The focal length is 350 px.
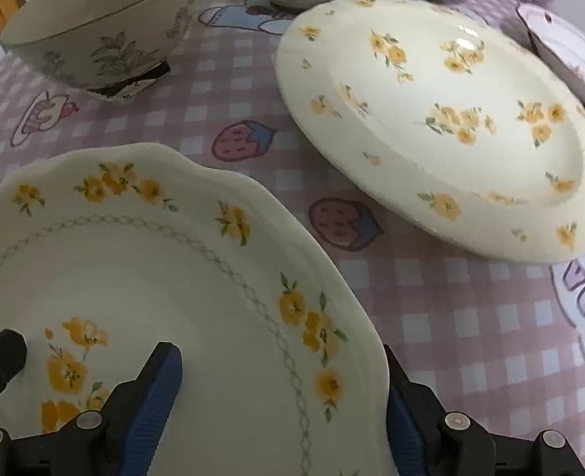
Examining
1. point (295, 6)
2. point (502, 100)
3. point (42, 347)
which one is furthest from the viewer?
point (295, 6)

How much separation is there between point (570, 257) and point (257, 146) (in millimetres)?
154

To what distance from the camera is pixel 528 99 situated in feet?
0.606

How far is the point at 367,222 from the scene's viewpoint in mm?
154

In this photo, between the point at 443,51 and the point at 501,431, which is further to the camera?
the point at 443,51

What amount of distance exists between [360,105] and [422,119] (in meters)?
0.039

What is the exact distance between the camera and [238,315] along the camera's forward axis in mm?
118

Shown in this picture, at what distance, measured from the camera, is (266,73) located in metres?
0.199

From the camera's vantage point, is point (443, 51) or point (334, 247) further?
point (443, 51)

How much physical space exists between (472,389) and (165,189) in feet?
0.478

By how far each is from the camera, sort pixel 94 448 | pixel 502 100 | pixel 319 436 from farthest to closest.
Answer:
1. pixel 502 100
2. pixel 319 436
3. pixel 94 448

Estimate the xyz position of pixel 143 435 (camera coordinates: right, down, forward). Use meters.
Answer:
(-0.037, 0.049, 0.073)

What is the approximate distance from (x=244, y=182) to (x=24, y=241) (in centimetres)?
10.5

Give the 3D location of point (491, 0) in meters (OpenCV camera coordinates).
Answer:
(0.244, -0.289, 0.305)

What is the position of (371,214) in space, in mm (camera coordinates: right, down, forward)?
(35, -11, 156)

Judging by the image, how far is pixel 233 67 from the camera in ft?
0.662

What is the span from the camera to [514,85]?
0.190 meters

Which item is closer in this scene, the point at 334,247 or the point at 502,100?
the point at 334,247

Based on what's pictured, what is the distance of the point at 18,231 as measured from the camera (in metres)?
0.124

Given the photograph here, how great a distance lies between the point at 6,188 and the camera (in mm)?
117

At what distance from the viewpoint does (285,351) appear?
0.109 meters

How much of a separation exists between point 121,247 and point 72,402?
6.7cm

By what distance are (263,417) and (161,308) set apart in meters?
0.056
